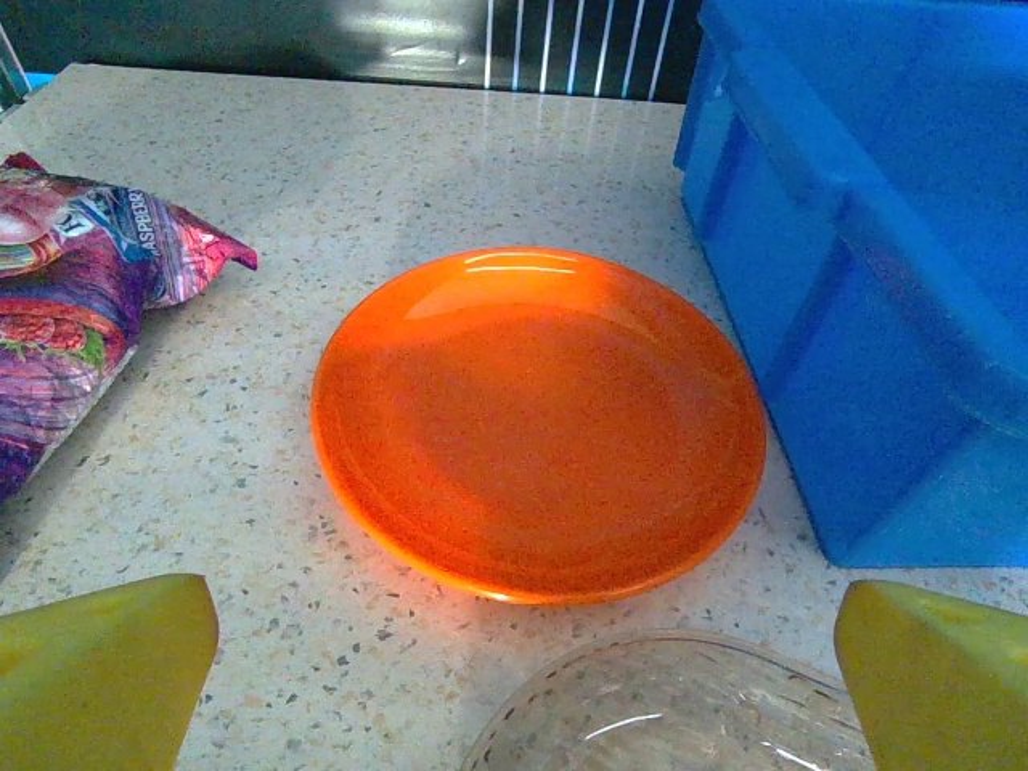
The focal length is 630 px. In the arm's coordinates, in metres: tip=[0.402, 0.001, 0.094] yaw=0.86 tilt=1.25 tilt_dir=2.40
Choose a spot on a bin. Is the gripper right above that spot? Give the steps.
Bin: pixel (836, 289)
Where the gripper would land: (491, 757)
Offset right in the picture ≈ 0.093 m
Offset up in the picture ≈ 0.106 m
Picture right, in the arm's axes = (cos(yaw), sin(yaw)) = (cos(0.86), sin(0.86)) = (0.652, 0.758)
Picture up, in the arm's axes = (-sin(yaw), cos(yaw)) = (-0.758, 0.652)
Move = offset right × picture right + offset up × picture up = 0.093 × (0.652, 0.758) + 0.106 × (-0.758, 0.652) = (-0.020, 0.140) m
Target = tip + move = (0.402, 0.001) + (-0.020, 0.140) = (0.382, 0.141) m
Distance to move = √((-0.020)² + 0.140²) = 0.141 m
Lined up (within 0.02 m)? 0.141 ≥ 0.02, so no
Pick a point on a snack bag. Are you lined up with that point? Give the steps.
Snack bag: pixel (73, 305)
Where the gripper would land: (491, 757)
Offset right in the picture ≈ -0.138 m
Offset up in the picture ≈ 0.111 m
Picture right, in the arm's axes = (cos(yaw), sin(yaw)) = (cos(0.86), sin(0.86)) = (0.652, 0.758)
Picture up, in the arm's axes = (-sin(yaw), cos(yaw)) = (-0.758, 0.652)
Move = offset right × picture right + offset up × picture up = -0.138 × (0.652, 0.758) + 0.111 × (-0.758, 0.652) = (-0.174, -0.032) m
Target = tip + move = (0.402, 0.001) + (-0.174, -0.032) = (0.228, -0.031) m
Distance to move = √((-0.174)² + (-0.032)²) = 0.177 m
Lined up (within 0.02 m)? 0.177 ≥ 0.02, so no
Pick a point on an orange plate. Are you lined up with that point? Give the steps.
Orange plate: pixel (538, 418)
Where the gripper would land: (491, 757)
Offset right in the picture ≈ 0.013 m
Offset up in the picture ≈ 0.106 m
Picture right, in the arm's axes = (cos(yaw), sin(yaw)) = (cos(0.86), sin(0.86)) = (0.652, 0.758)
Picture up, in the arm's axes = (-sin(yaw), cos(yaw)) = (-0.758, 0.652)
Move = offset right × picture right + offset up × picture up = 0.013 × (0.652, 0.758) + 0.106 × (-0.758, 0.652) = (-0.072, 0.079) m
Target = tip + move = (0.402, 0.001) + (-0.072, 0.079) = (0.330, 0.080) m
Distance to move = √((-0.072)² + 0.079²) = 0.107 m
Lined up (within 0.02 m)? 0.107 ≥ 0.02, so no
